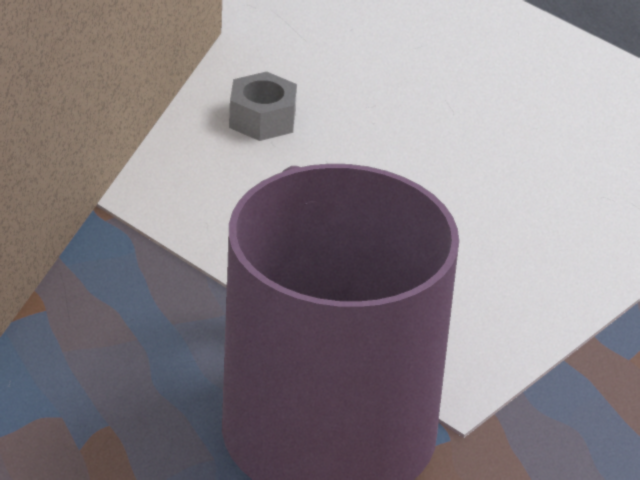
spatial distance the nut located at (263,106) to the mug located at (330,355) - 26 cm
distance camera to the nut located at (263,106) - 109 cm
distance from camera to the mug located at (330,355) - 85 cm
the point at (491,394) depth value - 96 cm
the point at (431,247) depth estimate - 90 cm
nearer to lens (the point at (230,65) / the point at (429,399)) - the point at (429,399)
